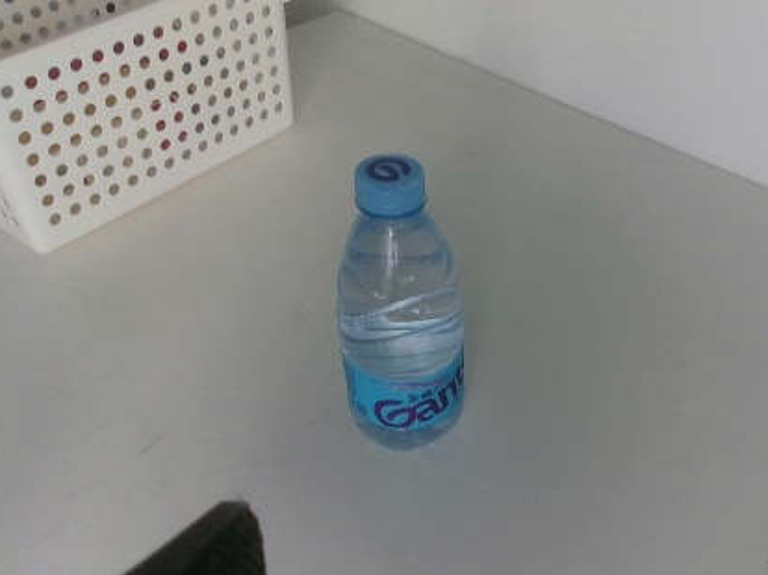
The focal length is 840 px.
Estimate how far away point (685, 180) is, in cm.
67.9
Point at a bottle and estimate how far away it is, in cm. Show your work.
Position in the image: (401, 318)
Edge pixels: (338, 302), (460, 302)
Size in the image = 460 − 338 = 122 px
Actual size ≈ 6.0 cm
Depth = focal length × actual size / size in the image = 840 × 6.0 / 122 = 41.3 cm
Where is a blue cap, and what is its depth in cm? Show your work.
Position in the image: (390, 175)
Edge pixels: (355, 185), (423, 185)
Size in the image = 423 − 355 = 68 px
Actual size ≈ 3.0 cm
Depth = focal length × actual size / size in the image = 840 × 3.0 / 68 = 37.1 cm
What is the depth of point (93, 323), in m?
0.540
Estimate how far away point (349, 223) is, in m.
0.629
